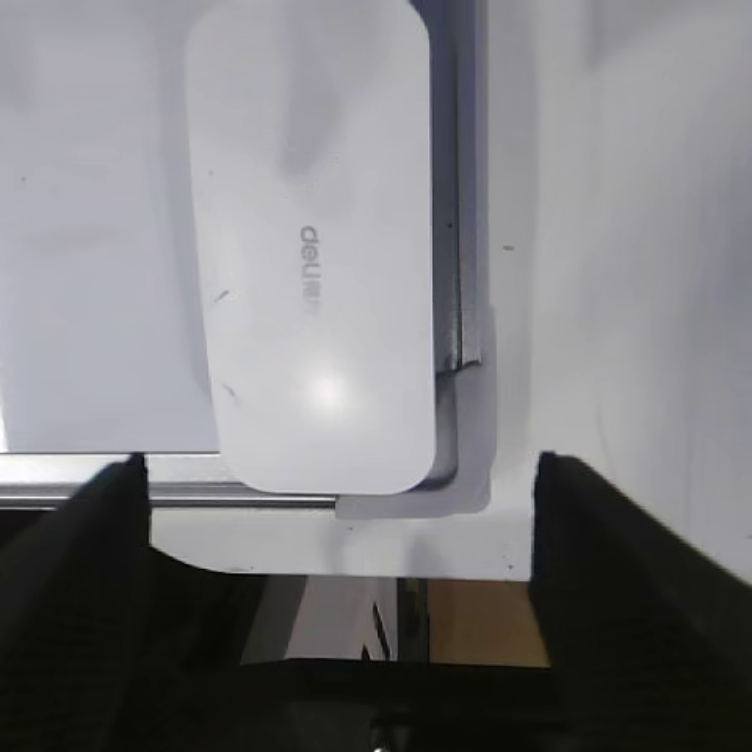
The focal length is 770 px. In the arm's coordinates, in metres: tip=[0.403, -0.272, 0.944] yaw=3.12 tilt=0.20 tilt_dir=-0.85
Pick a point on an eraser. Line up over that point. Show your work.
Eraser: at (314, 235)
Spot straight below the gripper: (372, 358)
Gap right in the image ≈ -0.015 m
Gap up in the image ≈ 0.031 m
Image right, in the arm's axes = (cos(yaw), sin(yaw)) = (cos(3.12), sin(3.12)) = (-1.000, 0.022)
Image up, in the arm's axes = (-sin(yaw), cos(yaw)) = (-0.022, -1.000)
Move = gap right × image right + gap up × image up = -0.015 × (-1.000, 0.022) + 0.031 × (-0.022, -1.000) = (0.014, -0.031) m
New position = tip + move = (0.403, -0.272) + (0.014, -0.031) = (0.417, -0.303) m
Length of the move = √(0.014² + (-0.031)²) = 0.034 m
Already lined up (within 0.02 m)? 0.034 ≥ 0.02, so no
